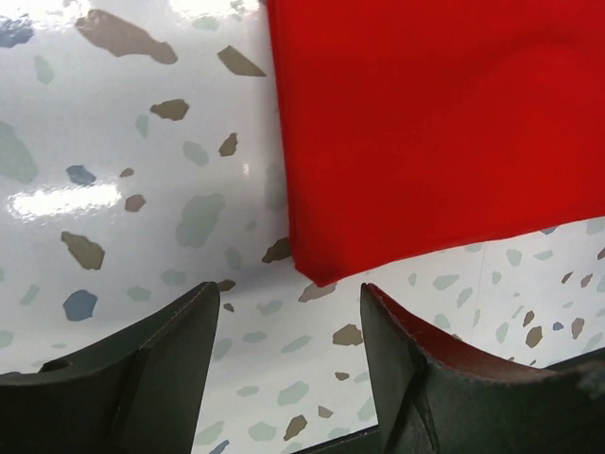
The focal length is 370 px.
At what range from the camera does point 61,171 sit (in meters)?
0.13

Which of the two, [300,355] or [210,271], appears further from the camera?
[300,355]

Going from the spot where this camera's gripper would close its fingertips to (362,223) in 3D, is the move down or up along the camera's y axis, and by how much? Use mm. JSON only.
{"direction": "up", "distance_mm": 27}

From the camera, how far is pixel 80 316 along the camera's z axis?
0.16 metres

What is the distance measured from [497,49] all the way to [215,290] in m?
0.15

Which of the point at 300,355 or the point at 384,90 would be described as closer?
the point at 384,90

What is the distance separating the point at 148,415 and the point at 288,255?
0.10 metres

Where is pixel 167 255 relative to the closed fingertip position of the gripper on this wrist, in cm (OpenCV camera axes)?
(-5.2, -1.3, 1.0)

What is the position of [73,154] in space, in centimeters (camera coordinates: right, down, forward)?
(-8.6, -2.7, 13.3)

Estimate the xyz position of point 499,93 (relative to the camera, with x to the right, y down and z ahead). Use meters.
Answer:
(0.087, -0.062, 0.166)

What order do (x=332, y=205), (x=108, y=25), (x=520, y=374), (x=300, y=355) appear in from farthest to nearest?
(x=300, y=355), (x=332, y=205), (x=108, y=25), (x=520, y=374)

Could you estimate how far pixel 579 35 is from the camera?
0.16 meters

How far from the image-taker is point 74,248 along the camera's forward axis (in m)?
0.14

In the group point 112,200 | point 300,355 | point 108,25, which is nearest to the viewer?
point 108,25

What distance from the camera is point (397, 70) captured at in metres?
0.15

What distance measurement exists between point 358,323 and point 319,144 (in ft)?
0.34

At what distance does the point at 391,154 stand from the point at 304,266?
0.07 metres

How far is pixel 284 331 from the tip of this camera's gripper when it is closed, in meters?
0.05

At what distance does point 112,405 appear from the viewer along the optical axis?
0.07 meters

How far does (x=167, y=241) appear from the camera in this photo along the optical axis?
0.15 m

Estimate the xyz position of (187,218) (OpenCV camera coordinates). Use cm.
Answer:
(-5.1, -0.5, 15.4)

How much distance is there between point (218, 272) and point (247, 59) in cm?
9.1

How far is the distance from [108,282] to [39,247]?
2.8 cm

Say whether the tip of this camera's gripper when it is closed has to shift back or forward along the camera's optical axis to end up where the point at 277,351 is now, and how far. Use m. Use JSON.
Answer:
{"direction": "forward", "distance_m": 0.047}

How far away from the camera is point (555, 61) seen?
0.17 meters

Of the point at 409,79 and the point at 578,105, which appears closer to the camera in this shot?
the point at 409,79

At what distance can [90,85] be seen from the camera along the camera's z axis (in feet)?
0.41
